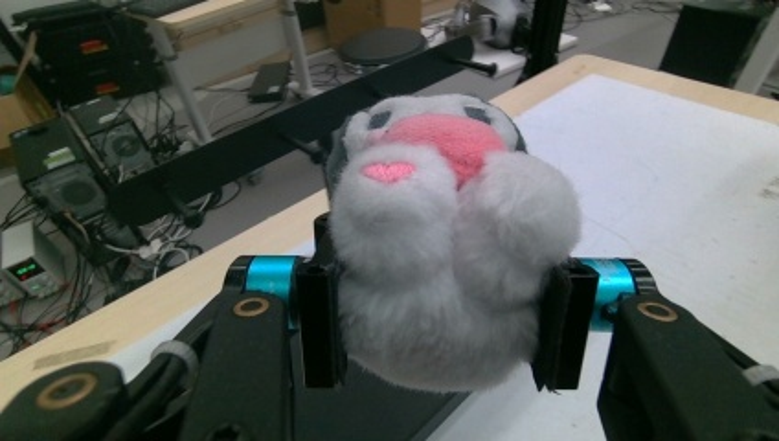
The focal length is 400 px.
Q: Before the grasp: does the grey plush toy located at (451, 243) fit within a 0.03 m grip aperture?
A: nope
Q: How long is the grey plush toy located at (451, 243) from one end to the other? Tell me briefly.
A: Roughly 0.067 m.
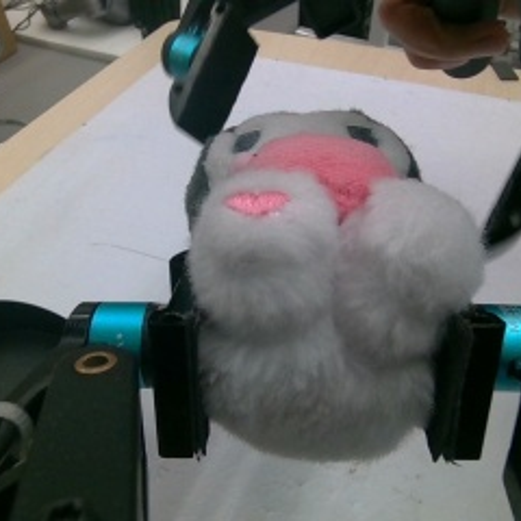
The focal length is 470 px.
Q: Before the grasp: does the plush toy located at (320, 294) fit within a 0.02 m grip aperture?
A: nope
